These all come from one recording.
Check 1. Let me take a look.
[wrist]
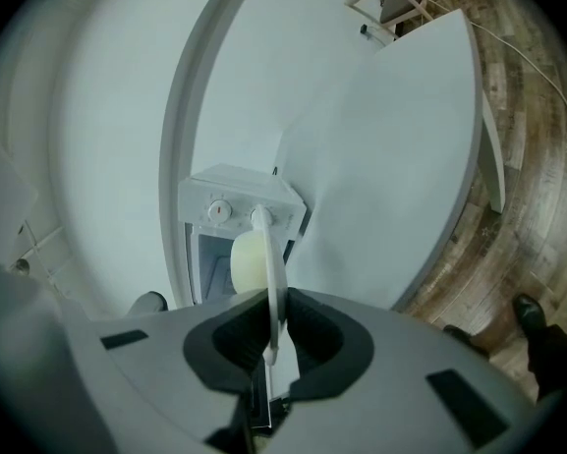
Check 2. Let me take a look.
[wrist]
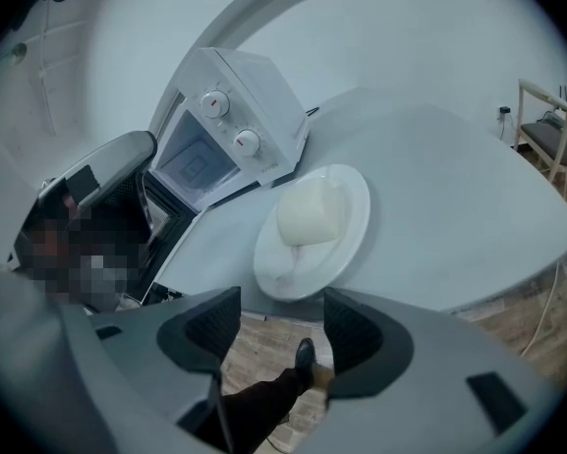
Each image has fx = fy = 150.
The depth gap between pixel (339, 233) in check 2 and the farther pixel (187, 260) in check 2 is 7.4 inches.
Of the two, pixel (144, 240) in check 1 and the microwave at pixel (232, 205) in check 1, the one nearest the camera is the microwave at pixel (232, 205) in check 1.
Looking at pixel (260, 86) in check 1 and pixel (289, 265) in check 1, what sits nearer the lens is pixel (289, 265) in check 1.
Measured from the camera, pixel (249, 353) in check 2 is 32.8 inches away.
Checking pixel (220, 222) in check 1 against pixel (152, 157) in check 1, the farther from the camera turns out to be pixel (152, 157) in check 1.
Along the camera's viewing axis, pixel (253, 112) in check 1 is 30.6 inches out.
